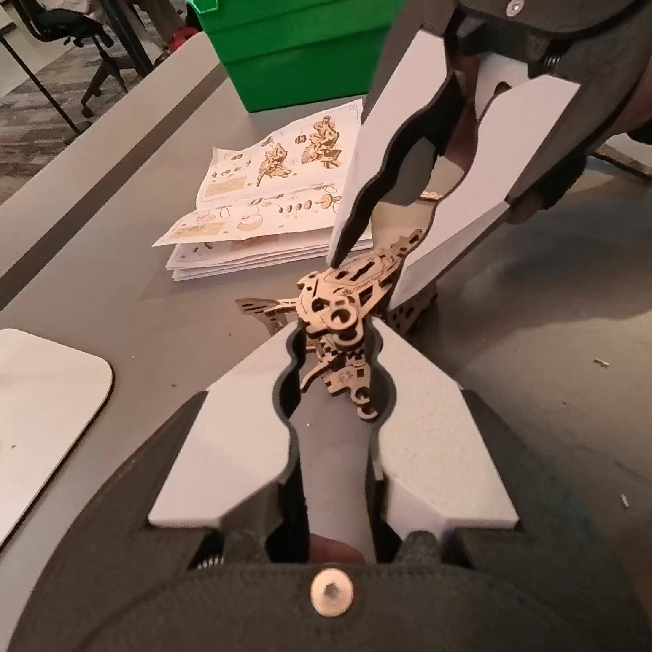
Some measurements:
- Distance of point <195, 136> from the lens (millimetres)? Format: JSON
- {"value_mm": 436}
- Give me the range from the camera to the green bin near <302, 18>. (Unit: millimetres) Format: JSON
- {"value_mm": 342}
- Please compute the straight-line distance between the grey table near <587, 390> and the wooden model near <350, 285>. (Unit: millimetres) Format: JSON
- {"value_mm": 126}
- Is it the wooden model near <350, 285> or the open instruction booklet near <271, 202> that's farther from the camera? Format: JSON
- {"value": "open instruction booklet"}
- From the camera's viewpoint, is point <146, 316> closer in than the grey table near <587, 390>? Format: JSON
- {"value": false}
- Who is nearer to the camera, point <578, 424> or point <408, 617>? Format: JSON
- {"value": "point <408, 617>"}
